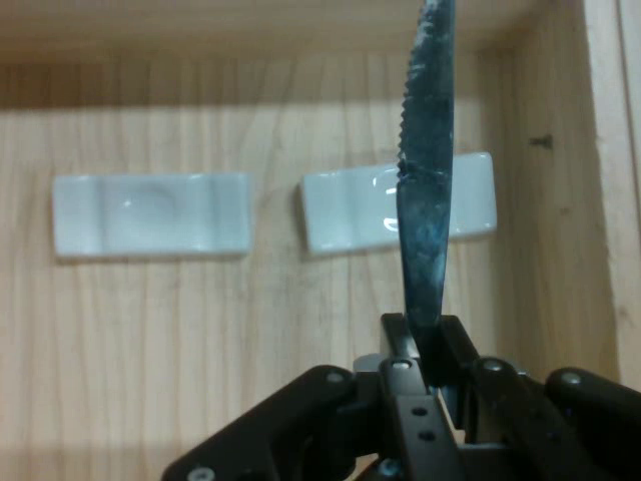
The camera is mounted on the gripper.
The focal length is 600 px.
**Question:** Depth to the surface at (252, 28), please.
A. 0.325 meters
B. 0.163 meters
C. 0.082 meters
D. 0.041 meters
**Answer:** A. 0.325 meters

**Question:** Can you tell how far the surface at (397, 285) is from the camera?
A. 0.616 meters
B. 0.345 meters
C. 0.194 meters
**Answer:** B. 0.345 meters

**Question:** If you stretched a string from the surface at (330, 451) straight to the surface at (291, 404), how long would it be?
**Answer:** 0.016 meters.

